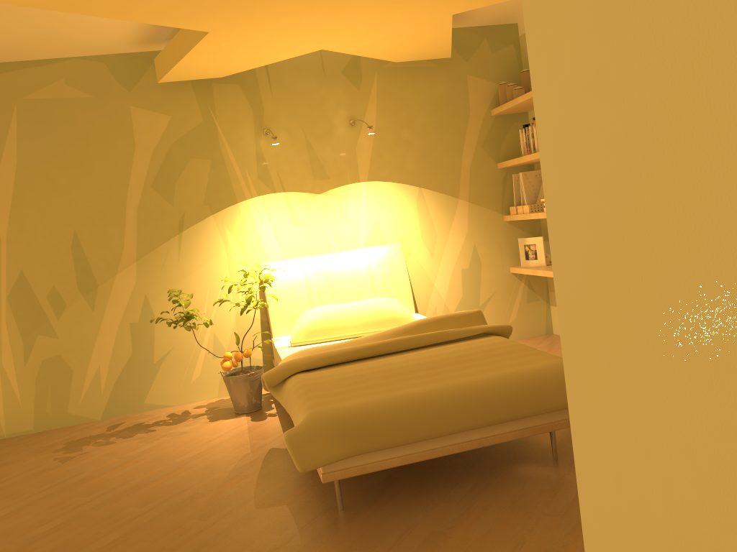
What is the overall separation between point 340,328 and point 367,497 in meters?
1.50

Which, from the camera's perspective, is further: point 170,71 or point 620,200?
point 170,71

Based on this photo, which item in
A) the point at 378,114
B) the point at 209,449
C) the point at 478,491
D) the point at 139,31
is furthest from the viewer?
the point at 378,114

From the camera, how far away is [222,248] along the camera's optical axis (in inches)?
174

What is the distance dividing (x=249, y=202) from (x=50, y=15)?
1.62 m

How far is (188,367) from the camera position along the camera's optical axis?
14.5 feet

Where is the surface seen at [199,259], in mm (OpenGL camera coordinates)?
(-1168, 112, -4397)

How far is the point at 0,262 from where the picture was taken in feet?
13.5

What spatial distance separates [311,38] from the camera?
363 centimetres

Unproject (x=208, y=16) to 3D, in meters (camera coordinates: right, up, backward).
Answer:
(-0.76, 1.24, -3.04)

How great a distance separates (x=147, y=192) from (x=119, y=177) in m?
0.21

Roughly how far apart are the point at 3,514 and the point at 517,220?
3.77m

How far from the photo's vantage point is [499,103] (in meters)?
4.82

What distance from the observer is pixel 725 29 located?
50 cm

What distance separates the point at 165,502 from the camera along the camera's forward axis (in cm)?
276

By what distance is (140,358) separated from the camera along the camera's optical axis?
171 inches

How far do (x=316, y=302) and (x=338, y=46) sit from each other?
5.51ft

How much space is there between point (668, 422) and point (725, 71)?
13.3 inches

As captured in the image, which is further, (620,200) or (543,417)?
(543,417)

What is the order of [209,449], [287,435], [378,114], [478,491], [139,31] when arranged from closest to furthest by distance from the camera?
[287,435] → [478,491] → [209,449] → [139,31] → [378,114]

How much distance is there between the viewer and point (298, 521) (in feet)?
7.91

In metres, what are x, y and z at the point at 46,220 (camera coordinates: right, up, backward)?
(-2.10, 0.36, -4.17)

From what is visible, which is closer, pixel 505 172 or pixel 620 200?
pixel 620 200
